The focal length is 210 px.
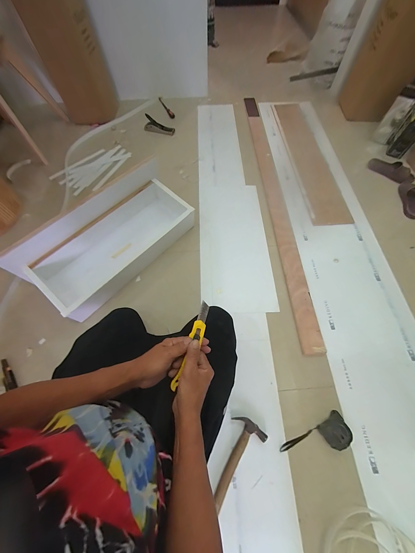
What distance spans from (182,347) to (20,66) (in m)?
1.530

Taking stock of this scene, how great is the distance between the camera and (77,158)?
4.344ft

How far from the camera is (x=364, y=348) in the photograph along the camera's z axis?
31.60 inches

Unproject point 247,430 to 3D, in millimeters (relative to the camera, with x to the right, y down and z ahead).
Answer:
(126, 478, 661)

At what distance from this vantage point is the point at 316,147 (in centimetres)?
137.7

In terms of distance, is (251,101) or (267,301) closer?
(267,301)

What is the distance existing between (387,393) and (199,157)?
1.402 m

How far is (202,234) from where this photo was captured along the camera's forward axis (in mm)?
1031

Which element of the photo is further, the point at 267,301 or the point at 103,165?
the point at 103,165

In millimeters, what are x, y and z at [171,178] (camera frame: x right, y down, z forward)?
(-205, -556, 1201)

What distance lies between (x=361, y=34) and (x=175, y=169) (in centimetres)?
147.5

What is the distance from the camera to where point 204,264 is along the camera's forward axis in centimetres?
96.6

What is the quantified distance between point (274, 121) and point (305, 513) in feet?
6.308

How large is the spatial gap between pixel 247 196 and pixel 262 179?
0.635ft

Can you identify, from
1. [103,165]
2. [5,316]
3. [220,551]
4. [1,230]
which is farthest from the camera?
[103,165]

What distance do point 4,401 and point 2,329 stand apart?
2.211 ft

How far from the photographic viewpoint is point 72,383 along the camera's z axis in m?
0.367

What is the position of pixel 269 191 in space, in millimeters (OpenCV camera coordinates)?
(346, -470, 1179)

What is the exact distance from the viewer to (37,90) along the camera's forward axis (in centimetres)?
115.1

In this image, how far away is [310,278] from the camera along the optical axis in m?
0.910

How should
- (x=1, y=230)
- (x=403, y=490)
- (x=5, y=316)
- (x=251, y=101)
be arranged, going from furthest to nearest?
(x=251, y=101) → (x=1, y=230) → (x=5, y=316) → (x=403, y=490)

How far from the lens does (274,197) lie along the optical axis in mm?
1157

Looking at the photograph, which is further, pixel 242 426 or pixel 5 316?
pixel 5 316
